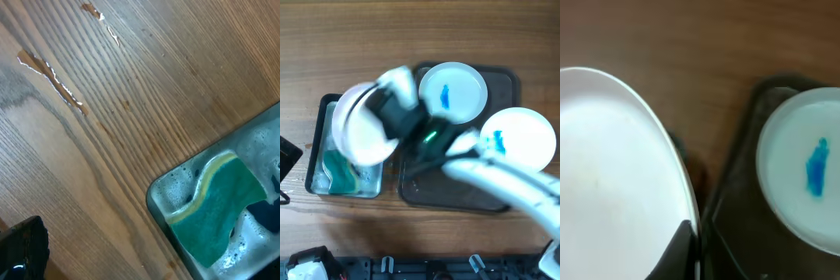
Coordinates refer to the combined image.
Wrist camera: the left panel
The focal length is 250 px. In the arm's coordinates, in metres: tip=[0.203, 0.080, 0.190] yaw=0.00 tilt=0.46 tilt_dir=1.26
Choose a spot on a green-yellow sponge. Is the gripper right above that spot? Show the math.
Green-yellow sponge: pixel (223, 206)
Going straight down, the gripper lands at: (146, 165)
Gap right in the picture ≈ 0.082 m
Gap up in the picture ≈ -0.041 m
Picture right, in the arm's axes = (cos(yaw), sin(yaw)) = (cos(0.00), sin(0.00)) = (1.000, 0.000)
Picture up, in the arm's axes = (-sin(yaw), cos(yaw)) = (0.000, 1.000)
Move = gap right · picture right + gap up · picture up = 0.082 · (1.000, 0.000) + (-0.041) · (0.000, 1.000) = (0.082, -0.041) m
Target = tip + move = (0.203, 0.080) + (0.082, -0.041) = (0.285, 0.039) m
Length of the move = √(0.082² + (-0.041)²) = 0.092 m
Lined up (within 0.02 m)? 0.092 ≥ 0.02, so no
